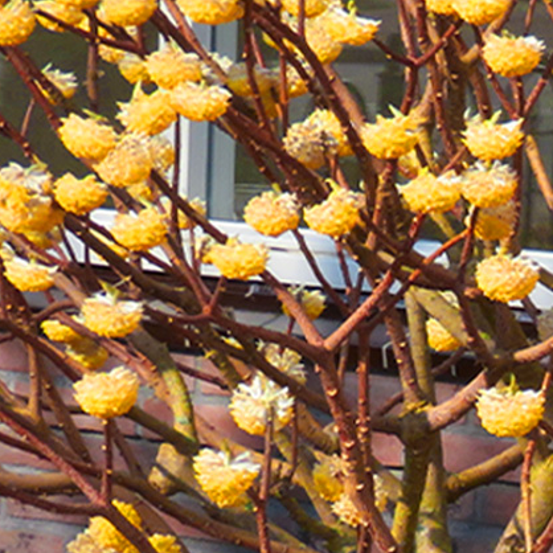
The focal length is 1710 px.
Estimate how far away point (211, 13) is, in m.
1.695
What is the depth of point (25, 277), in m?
1.980
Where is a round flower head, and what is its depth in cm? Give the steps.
Position in the image: (225, 476)
Opposite edges: (193, 462), (250, 487)
Size in the image = sqrt((250 - 193)^2 + (487 - 462)^2) = 62 px
Real size: about 6.6 cm
Distance from the camera = focal length * real size / size in the image = 1710 * 6.6 / 62 = 182.0 cm
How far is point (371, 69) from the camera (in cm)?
285.0
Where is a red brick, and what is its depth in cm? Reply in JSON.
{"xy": [3, 545], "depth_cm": 310.0}
